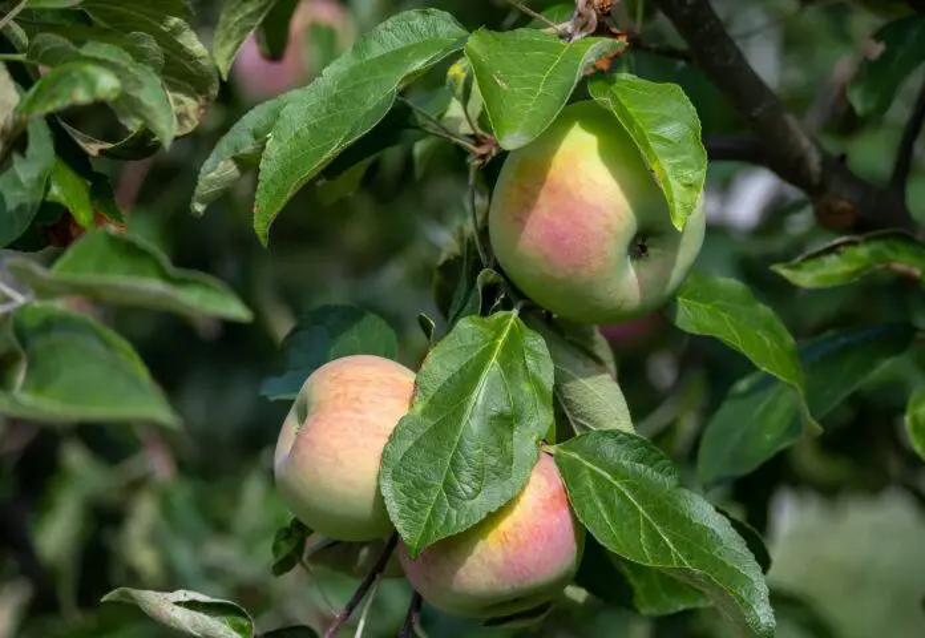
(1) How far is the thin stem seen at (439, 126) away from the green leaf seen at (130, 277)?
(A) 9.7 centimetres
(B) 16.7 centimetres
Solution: (B)
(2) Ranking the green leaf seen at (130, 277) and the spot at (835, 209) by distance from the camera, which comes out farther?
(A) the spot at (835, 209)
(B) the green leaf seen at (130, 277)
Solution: (A)
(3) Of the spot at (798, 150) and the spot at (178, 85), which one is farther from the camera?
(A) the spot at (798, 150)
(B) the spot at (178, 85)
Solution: (A)
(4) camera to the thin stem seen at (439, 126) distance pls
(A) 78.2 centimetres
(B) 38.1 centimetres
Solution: (A)
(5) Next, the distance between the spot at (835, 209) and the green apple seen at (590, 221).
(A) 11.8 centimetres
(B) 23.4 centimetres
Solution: (B)
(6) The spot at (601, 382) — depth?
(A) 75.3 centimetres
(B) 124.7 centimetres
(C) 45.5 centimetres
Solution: (A)
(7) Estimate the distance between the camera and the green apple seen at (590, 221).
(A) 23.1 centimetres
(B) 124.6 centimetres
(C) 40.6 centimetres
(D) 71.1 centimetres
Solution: (D)
